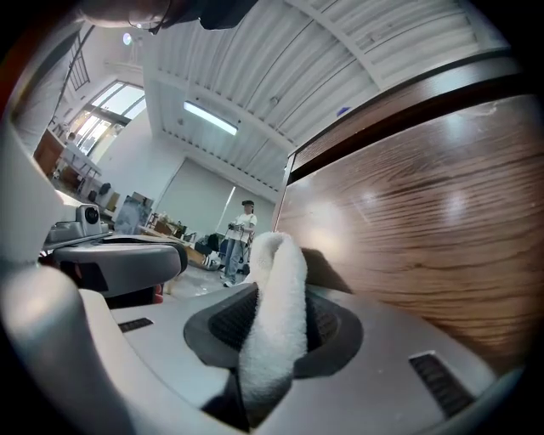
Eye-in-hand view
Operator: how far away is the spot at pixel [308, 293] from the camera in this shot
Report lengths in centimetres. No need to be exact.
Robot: 8 cm from the camera.
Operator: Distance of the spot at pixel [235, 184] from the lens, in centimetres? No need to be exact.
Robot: 421 cm or so.
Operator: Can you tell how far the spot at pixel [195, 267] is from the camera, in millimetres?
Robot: Somewhere near 2427 mm.
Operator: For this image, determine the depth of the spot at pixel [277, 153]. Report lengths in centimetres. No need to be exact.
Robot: Approximately 301 cm.
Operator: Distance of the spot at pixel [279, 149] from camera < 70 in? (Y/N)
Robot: N
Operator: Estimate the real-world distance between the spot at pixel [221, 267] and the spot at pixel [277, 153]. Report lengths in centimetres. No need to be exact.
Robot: I get 322 cm.
